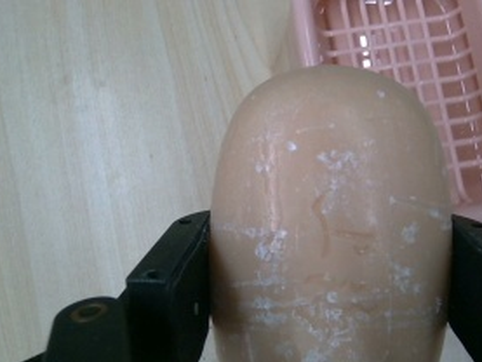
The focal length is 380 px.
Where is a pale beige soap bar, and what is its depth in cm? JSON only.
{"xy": [331, 239], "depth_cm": 6.9}
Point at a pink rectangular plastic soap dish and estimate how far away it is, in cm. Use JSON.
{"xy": [430, 42], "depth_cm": 17.0}
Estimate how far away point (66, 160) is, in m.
0.179
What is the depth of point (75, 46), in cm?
18.6
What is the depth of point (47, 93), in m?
0.183
